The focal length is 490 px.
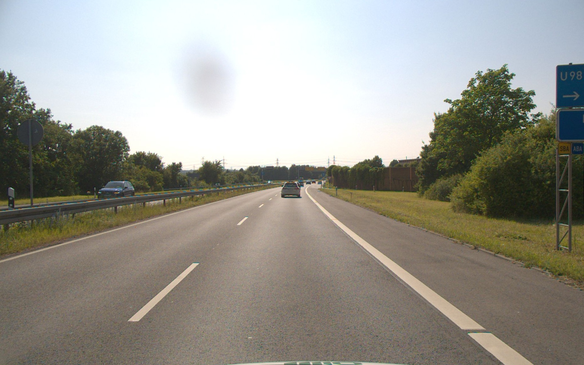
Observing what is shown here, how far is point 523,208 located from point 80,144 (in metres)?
55.0

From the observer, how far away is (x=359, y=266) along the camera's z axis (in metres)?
9.22

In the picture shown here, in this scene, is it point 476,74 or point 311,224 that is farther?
point 476,74

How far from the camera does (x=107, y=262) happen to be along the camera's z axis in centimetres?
960

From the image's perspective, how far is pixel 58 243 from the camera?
12881 millimetres

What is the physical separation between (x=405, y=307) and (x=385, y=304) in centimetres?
31

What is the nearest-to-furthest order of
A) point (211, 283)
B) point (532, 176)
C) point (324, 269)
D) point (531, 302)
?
1. point (531, 302)
2. point (211, 283)
3. point (324, 269)
4. point (532, 176)

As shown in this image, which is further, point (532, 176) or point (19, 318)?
point (532, 176)

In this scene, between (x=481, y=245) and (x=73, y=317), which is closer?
(x=73, y=317)

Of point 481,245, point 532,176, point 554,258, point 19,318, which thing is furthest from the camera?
point 532,176

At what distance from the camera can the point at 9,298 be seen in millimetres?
6604

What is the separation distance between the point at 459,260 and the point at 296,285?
13.9 ft

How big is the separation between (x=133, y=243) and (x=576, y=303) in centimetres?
986

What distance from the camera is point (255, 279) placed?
25.9 feet

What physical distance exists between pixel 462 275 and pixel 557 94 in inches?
198

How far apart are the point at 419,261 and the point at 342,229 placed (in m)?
6.57

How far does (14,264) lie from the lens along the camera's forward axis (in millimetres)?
9479

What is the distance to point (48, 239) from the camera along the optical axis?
12.5 meters

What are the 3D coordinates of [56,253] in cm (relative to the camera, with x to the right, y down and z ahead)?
(-518, 152, 1060)

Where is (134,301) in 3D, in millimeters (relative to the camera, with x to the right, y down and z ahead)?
(-2104, 1504, 6363)

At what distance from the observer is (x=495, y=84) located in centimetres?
3272

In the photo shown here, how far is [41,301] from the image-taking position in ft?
21.0

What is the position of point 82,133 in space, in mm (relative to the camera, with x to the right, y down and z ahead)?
(-30791, -6298, 70575)
